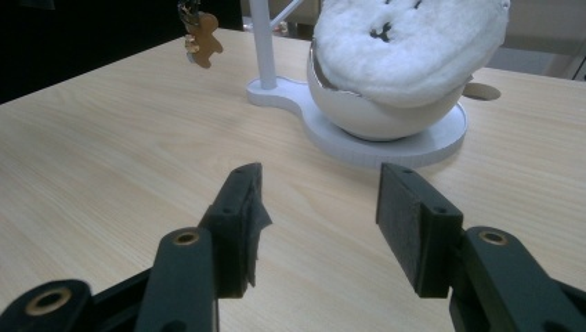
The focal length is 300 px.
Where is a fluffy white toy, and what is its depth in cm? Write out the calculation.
Location: (401, 51)
Endpoints: (317, 53), (492, 53)
Span in the image = 492 - 317 = 175 px
True span: about 12.8 cm
Distance from the camera = focal length * true span / span in the image = 300 * 12.8 / 175 = 21.9 cm
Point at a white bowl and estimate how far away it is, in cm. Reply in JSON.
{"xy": [375, 121], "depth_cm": 23.4}
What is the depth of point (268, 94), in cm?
36.2
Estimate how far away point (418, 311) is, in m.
0.17
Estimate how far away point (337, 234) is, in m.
0.21
